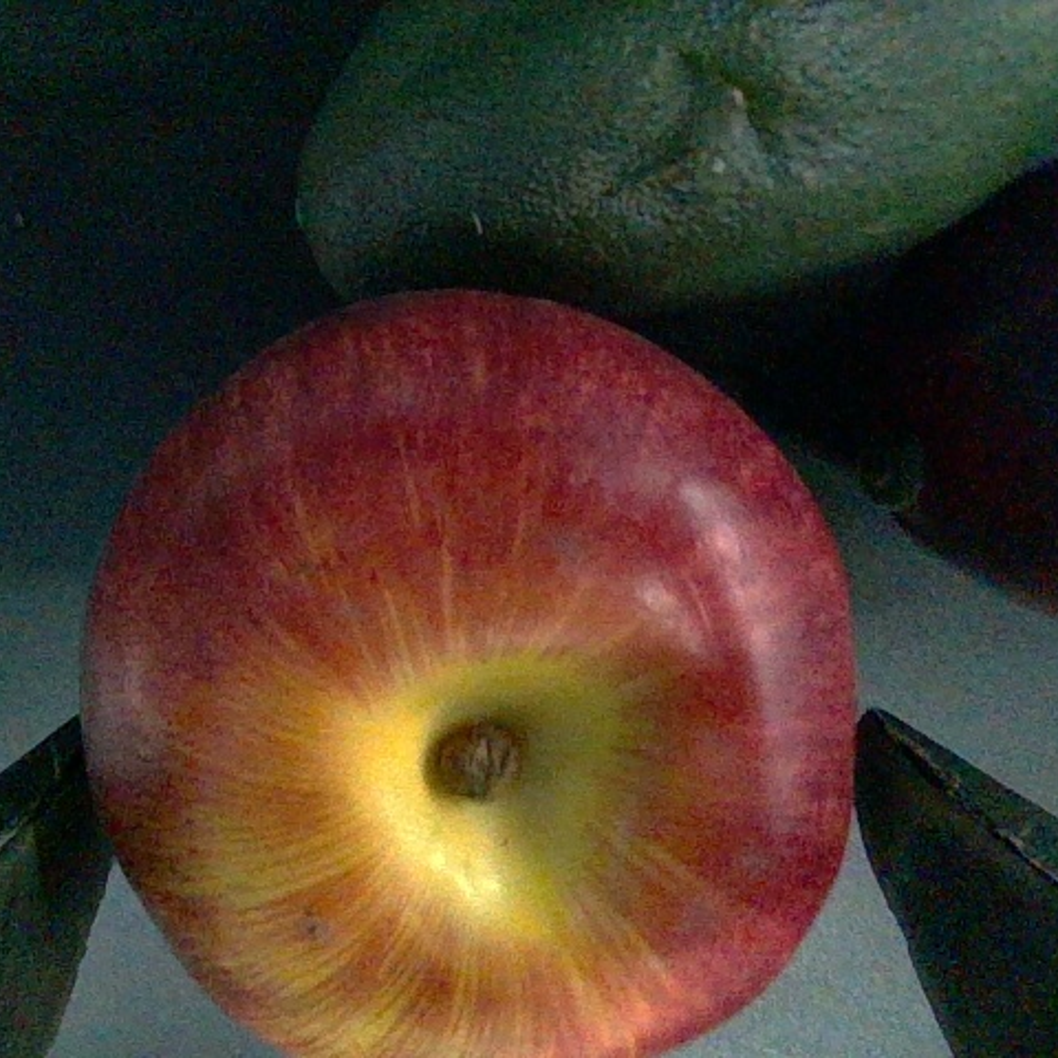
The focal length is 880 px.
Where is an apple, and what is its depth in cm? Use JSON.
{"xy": [470, 688], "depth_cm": 7.0}
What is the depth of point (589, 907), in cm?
7.2
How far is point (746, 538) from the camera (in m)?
0.07
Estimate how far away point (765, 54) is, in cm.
7.3
